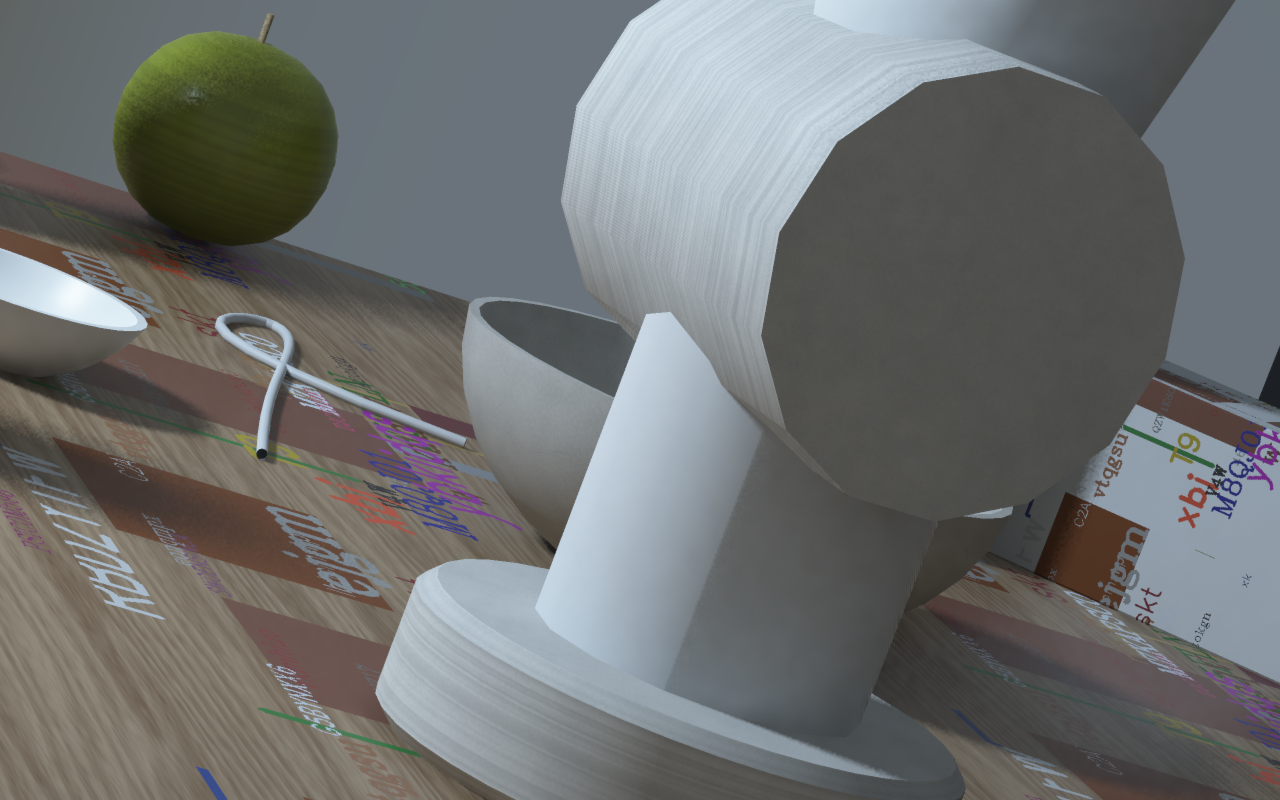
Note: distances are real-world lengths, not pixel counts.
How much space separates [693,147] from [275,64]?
0.621m

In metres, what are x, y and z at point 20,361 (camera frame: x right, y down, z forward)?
(-0.171, -0.011, 1.531)

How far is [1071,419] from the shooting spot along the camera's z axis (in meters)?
1.263

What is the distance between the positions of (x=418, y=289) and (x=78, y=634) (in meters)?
0.703

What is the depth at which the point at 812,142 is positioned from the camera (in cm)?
122.6

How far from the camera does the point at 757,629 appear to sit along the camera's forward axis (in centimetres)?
126.8

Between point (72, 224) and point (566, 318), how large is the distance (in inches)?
9.80

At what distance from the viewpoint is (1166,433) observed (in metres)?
1.836

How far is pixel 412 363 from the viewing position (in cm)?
180.6

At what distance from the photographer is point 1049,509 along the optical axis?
6.079ft

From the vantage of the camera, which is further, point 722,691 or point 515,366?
point 515,366

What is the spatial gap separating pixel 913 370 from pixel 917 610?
0.469m

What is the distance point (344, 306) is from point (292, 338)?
0.122 metres

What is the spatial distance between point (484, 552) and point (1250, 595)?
374 mm

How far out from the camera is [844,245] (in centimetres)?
122.6

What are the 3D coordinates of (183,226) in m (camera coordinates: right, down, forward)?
(-0.154, -0.058, 1.874)

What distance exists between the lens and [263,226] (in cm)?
187.2

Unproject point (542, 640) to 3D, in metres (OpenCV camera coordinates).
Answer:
(-0.022, 0.055, 1.274)

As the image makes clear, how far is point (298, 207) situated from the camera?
187.6cm

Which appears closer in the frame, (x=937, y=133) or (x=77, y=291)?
(x=937, y=133)
